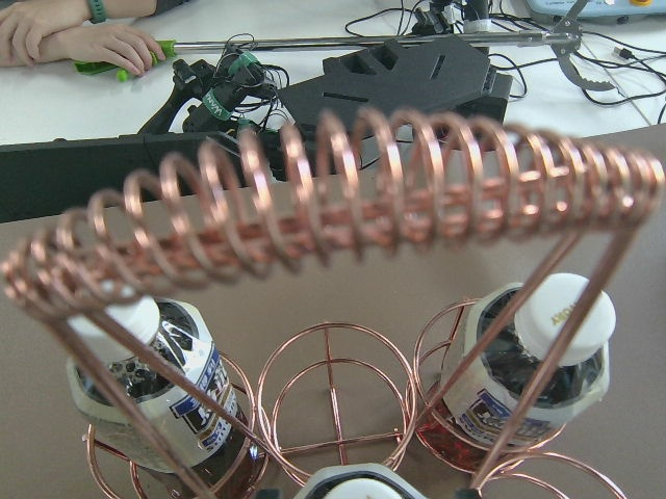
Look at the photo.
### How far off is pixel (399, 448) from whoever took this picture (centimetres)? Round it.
25

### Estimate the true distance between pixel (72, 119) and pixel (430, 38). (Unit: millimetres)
540

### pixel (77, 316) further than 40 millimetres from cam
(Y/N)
Y

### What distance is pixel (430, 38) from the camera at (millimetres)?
696

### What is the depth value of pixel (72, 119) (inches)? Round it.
28

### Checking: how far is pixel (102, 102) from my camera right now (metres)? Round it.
0.74

